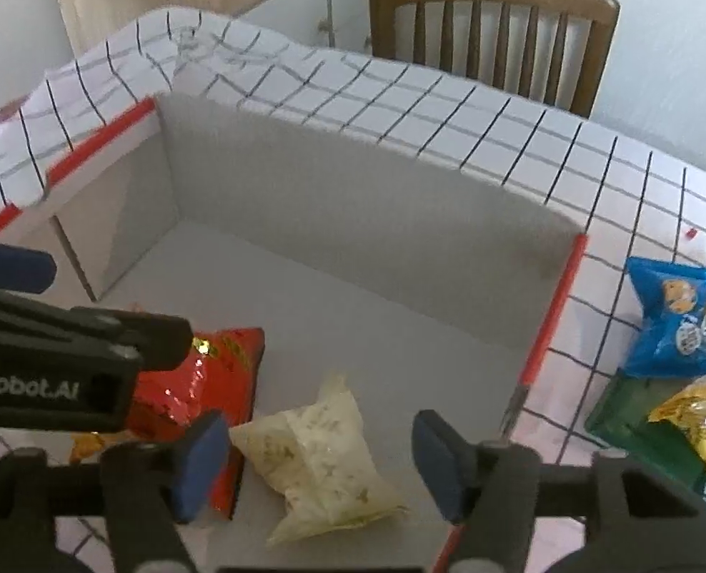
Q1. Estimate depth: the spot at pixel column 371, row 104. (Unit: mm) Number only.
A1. 494

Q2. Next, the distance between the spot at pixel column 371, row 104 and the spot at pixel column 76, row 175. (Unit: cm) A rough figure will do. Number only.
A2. 30

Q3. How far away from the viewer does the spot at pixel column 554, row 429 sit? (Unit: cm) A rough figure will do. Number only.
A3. 28

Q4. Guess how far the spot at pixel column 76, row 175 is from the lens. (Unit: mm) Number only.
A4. 280

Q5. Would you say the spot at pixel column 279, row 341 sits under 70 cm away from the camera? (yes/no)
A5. Yes.

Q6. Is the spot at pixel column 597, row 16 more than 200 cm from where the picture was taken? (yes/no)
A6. No.

